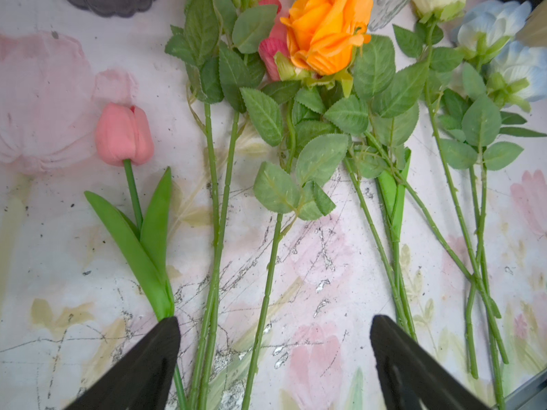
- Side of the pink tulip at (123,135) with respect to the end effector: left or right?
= left
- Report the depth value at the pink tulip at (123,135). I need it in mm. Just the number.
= 162
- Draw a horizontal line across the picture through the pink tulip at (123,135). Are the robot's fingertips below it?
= yes
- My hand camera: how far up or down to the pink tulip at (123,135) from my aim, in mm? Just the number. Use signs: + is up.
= +53
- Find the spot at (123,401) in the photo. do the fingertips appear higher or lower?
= higher
